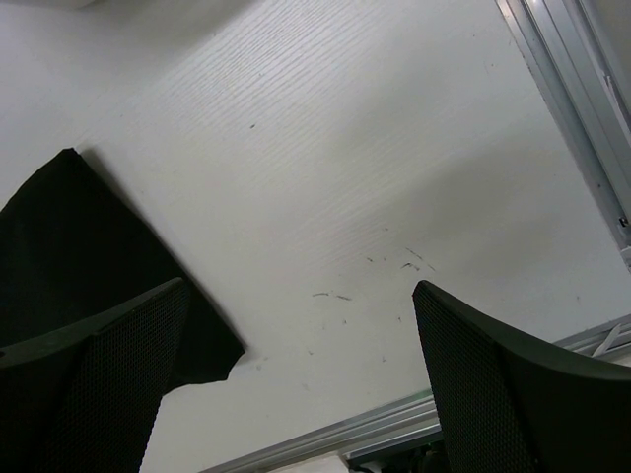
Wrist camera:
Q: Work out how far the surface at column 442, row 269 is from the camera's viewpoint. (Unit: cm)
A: 33.2 cm
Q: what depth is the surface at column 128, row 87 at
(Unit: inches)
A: 12.5 in
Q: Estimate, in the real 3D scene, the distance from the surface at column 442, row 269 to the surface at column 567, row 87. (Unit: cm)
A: 16.1 cm
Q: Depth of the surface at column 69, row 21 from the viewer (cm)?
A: 30.4 cm
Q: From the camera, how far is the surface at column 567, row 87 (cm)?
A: 26.3 cm
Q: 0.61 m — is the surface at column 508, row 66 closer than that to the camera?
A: Yep
